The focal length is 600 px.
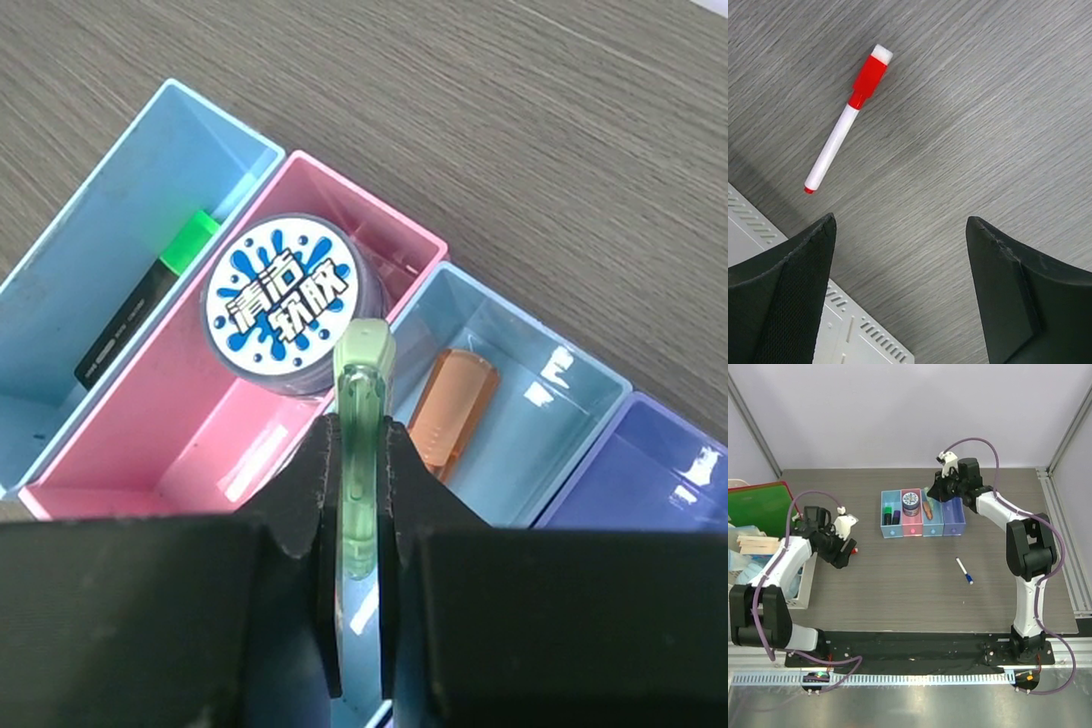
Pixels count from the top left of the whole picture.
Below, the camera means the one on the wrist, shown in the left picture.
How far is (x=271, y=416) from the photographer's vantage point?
27.9 cm

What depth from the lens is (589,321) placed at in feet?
0.83

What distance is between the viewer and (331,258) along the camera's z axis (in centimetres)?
20.8

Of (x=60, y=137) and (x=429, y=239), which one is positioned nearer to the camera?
(x=429, y=239)

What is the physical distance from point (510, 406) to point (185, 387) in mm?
140

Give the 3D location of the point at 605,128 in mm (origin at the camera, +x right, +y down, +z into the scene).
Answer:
(112, -109, 270)

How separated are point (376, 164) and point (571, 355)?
0.16 meters

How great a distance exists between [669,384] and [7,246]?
358 mm

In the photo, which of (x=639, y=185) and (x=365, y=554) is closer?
(x=365, y=554)

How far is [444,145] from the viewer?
11.39 inches

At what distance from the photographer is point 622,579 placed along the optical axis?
0.105 ft

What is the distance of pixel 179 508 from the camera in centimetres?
28.2

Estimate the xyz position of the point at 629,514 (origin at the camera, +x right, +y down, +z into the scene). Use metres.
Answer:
(0.104, 0.059, 0.230)

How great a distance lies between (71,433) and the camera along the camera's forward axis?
0.22 m

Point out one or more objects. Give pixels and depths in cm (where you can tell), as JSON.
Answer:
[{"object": "black highlighter", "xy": [149, 304]}, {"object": "purple bin", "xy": [677, 493], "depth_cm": 22.7}, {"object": "pink bin", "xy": [169, 447], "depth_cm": 27.7}, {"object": "small green bottle", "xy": [361, 402], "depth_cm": 14.4}, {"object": "round jar", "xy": [280, 301], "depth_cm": 21.1}]

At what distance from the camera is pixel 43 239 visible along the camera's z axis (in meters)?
0.25

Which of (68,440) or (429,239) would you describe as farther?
(68,440)

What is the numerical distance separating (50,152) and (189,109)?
142mm
